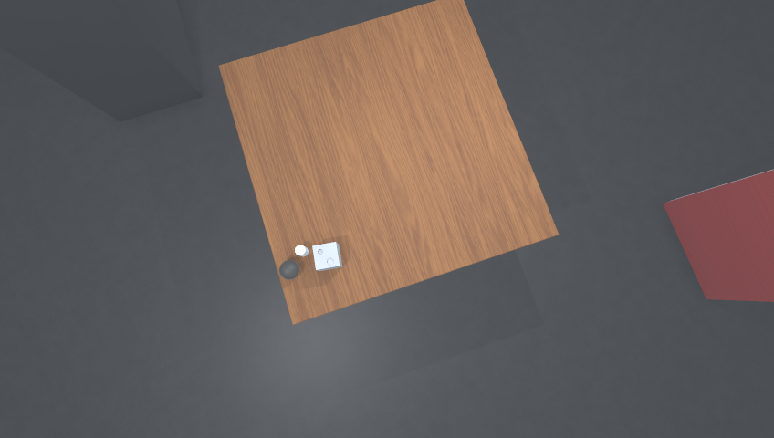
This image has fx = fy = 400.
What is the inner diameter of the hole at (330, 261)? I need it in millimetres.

20

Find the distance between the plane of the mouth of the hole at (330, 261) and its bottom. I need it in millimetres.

5

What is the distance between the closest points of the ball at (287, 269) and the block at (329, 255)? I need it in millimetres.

53

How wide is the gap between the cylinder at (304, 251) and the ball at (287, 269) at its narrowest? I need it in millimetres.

20

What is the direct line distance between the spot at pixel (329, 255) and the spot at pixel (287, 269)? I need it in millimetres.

125

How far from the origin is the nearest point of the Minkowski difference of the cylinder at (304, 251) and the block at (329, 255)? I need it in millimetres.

25

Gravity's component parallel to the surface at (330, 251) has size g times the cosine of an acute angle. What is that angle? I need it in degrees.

90

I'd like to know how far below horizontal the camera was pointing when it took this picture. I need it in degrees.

80

